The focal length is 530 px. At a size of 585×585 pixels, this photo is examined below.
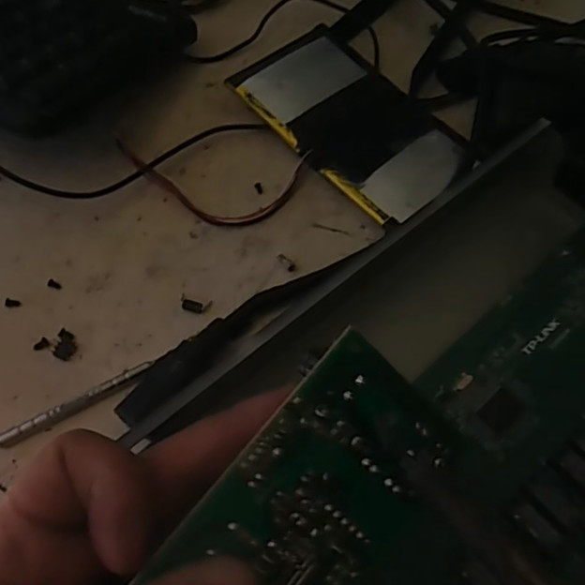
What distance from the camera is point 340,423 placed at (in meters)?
0.14

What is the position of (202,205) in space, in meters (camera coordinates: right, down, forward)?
(-0.051, -0.048, 0.295)

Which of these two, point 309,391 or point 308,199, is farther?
point 308,199

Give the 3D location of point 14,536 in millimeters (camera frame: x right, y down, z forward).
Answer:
(-67, 59, 128)

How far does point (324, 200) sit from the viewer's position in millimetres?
300

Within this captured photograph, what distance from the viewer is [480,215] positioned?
30.0 centimetres

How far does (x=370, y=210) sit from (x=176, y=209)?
10.7 cm

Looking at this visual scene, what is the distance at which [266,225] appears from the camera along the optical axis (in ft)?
0.96

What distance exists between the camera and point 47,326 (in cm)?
25.6

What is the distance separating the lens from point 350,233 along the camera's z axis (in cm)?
29.1

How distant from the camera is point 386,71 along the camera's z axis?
13.63 inches

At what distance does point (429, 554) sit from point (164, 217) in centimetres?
20.8

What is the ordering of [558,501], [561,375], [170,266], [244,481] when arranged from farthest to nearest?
[170,266] → [561,375] → [558,501] → [244,481]

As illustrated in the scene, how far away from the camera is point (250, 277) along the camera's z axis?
0.908ft

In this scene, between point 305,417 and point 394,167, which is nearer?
point 305,417

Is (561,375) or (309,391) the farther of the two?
(561,375)

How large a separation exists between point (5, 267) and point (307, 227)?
6.26 inches

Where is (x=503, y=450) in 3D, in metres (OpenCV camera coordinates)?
(0.092, 0.068, 0.229)

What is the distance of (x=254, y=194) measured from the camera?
302 mm

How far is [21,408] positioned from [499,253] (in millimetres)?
252

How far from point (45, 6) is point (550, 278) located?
0.33m

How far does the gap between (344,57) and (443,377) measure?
20.8 cm

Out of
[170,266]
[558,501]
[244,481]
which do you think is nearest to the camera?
[244,481]
